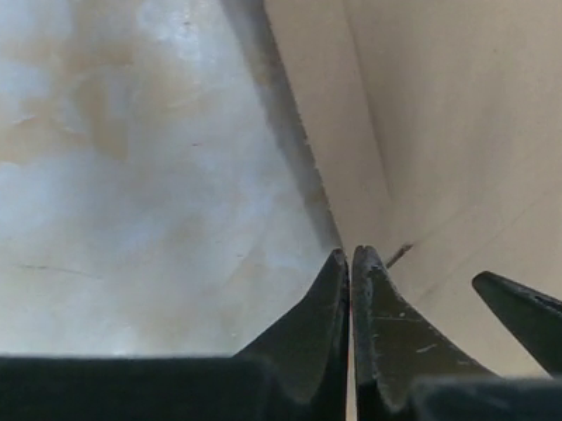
Answer this for the image: the point at (233,291) closer to the camera than the point at (221,17)? Write 1 for yes and 0 for no.
=> 0
Which is closer to the camera if you compare the point at (436,315) and the point at (302,265)?
=> The point at (302,265)
The point at (524,331) vs the point at (30,121): is the first one nearer the camera? Write 1 for yes and 0 for no.
=> 0
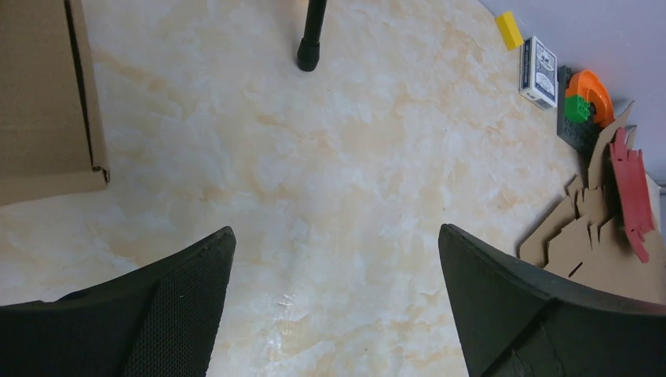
Answer this for the image: the point at (464,204) closer to the camera than the point at (192,299)? Write 1 for yes and 0 for no.
=> 0
Which is closer to the camera if you compare the point at (132,140) and the point at (587,306)?
=> The point at (587,306)
The point at (63,115) vs the point at (544,26): is the first one nearer the camera? Write 1 for yes and 0 for no.
=> 1
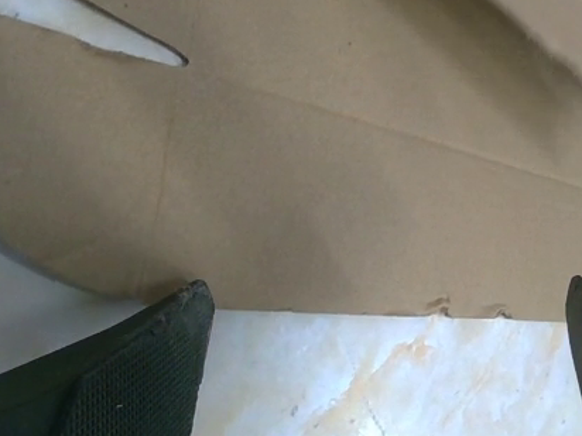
Answer this for the image: the point at (492,151) closer to the camera than the point at (252,260)? Write 1 for yes and 0 for no.
=> 0
Which is closer to the camera if you compare the point at (266,373) and the point at (65,37)?
=> The point at (65,37)
The point at (43,68) vs the point at (499,96): is the first one nearer the camera? Write 1 for yes and 0 for no.
=> 1
